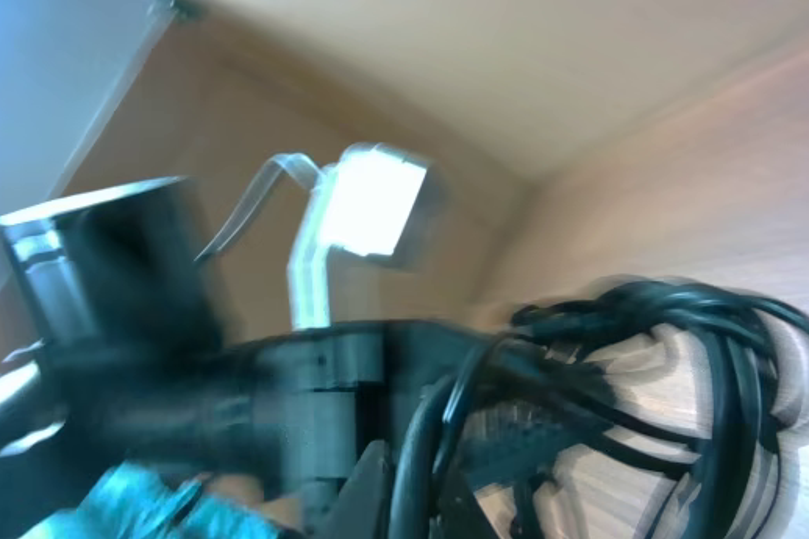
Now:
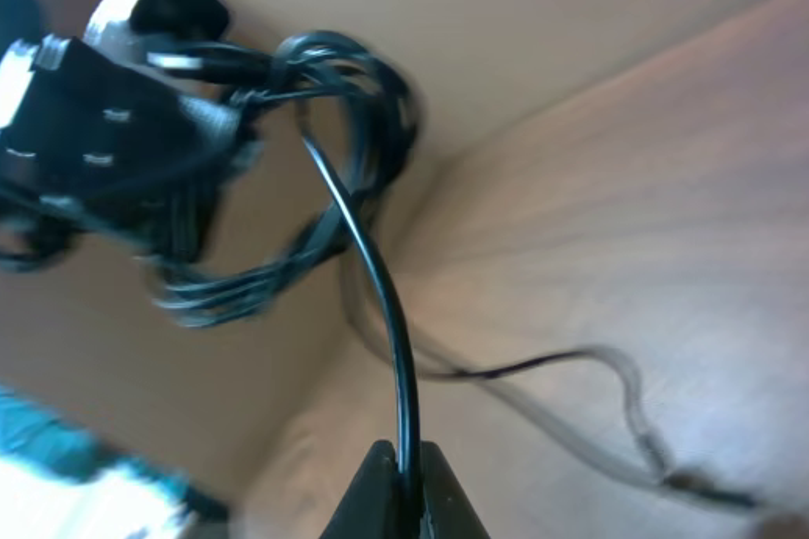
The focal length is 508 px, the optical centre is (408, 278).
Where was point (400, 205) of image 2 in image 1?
[487, 232]
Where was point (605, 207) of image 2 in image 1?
[770, 212]
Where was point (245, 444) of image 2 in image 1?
hidden
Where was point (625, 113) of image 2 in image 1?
[770, 108]
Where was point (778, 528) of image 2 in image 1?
out of view
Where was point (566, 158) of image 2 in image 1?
[696, 165]
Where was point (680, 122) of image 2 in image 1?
out of view
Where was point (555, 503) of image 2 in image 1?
out of view
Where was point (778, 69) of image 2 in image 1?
out of view
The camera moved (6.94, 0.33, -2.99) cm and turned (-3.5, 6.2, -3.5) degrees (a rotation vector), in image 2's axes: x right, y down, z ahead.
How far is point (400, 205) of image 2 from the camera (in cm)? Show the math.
In image 1: (487, 232)
Lens distortion: small
With the camera's turn undone = (487, 232) rotated by (3.5, -6.2, 3.5) degrees = (435, 204)
Disparity in x = 435 - 400 = 35 px
Pixels from centre = 435 - 408 = 27 px
Depth = (focal length × move right - pixels from centre × move ahead) / disparity = (508 × 6.94 - 27 × (-2.99)) / 35 = (3525.52 - (-80.73)) / 35 = 3606.25 / 35 = 103.0 cm
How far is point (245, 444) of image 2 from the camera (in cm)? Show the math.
In image 1: hidden, so can't triangulate
Depth ≈ 93.6 cm
